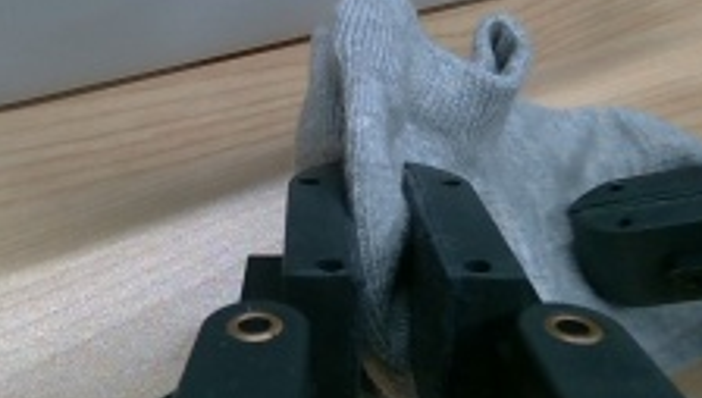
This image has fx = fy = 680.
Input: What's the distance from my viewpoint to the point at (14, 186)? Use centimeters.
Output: The point at (14, 186) sits about 14.7 centimeters away.
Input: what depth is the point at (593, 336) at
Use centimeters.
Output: Looks like 7.2 centimeters.
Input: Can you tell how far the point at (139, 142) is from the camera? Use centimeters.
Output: It's roughly 16.5 centimeters from the lens.
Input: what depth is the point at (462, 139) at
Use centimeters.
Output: That's 12.3 centimeters.
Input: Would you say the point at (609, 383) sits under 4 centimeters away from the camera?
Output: No
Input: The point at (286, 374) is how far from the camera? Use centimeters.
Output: Maybe 6.4 centimeters.
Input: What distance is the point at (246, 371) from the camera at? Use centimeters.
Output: 6.3 centimeters from the camera.
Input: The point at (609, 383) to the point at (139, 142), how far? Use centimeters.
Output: I'd say 13.0 centimeters.
